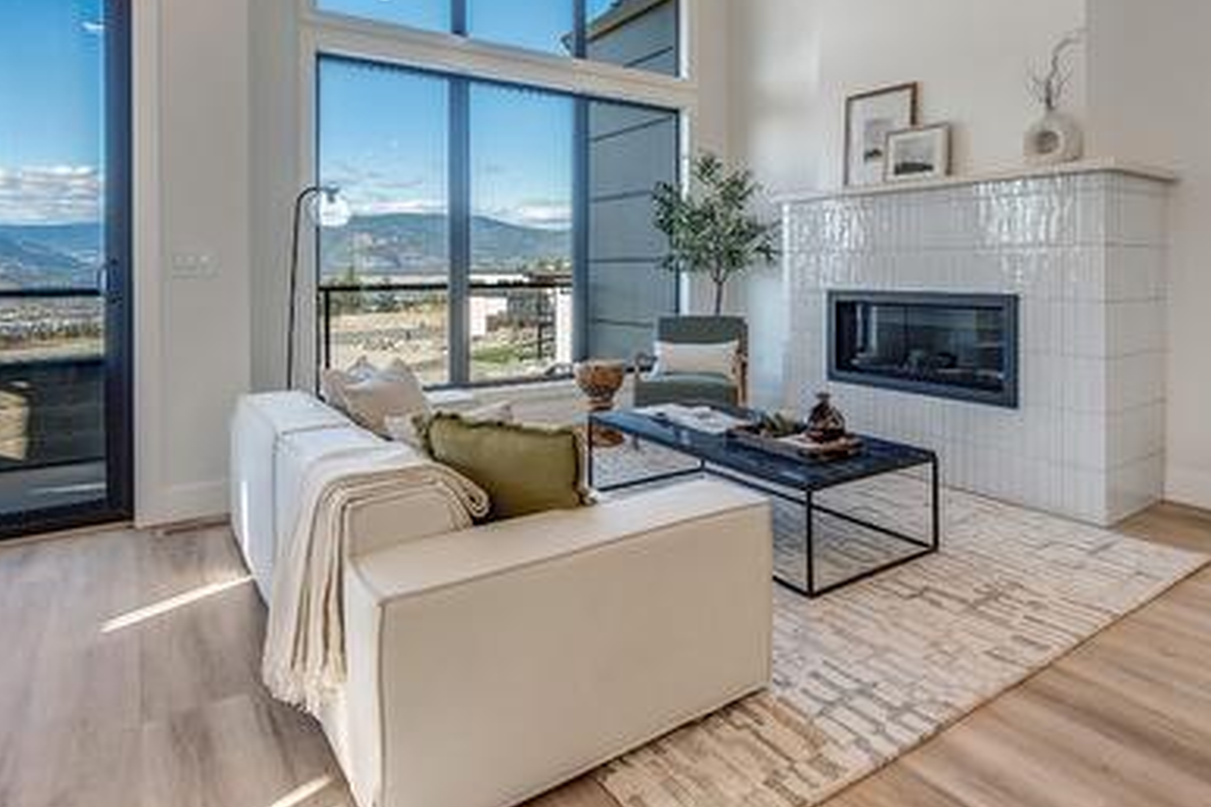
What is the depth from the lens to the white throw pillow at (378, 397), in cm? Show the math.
Opposite edges: (341, 405), (421, 386)
True size parallel to the image plane ≈ 31.9 cm
Apparent size = sqrt((421 - 341)^2 + (405 - 386)^2) = 82 px
Focal length ≈ 770 px
Depth = focal length * true size / apparent size = 770 * 31.9 / 82 = 299.5 cm
